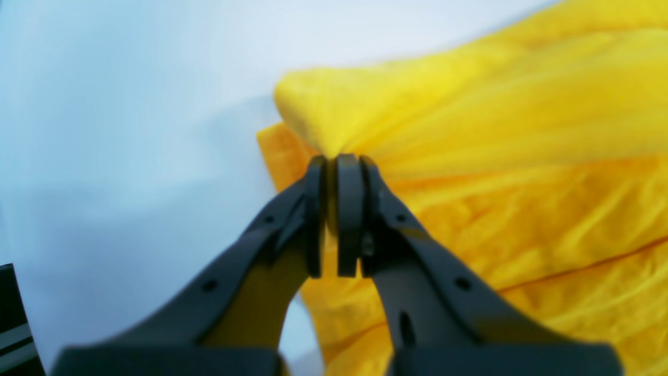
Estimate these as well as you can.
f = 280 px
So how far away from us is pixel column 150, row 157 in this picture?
Around 24 centimetres

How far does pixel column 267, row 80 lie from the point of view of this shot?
Around 20 centimetres

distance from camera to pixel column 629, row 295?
Around 14 centimetres

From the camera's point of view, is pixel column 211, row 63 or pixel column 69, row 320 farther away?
Pixel column 69, row 320

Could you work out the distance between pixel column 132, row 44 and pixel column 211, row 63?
Around 8 centimetres

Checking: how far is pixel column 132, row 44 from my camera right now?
Around 23 centimetres

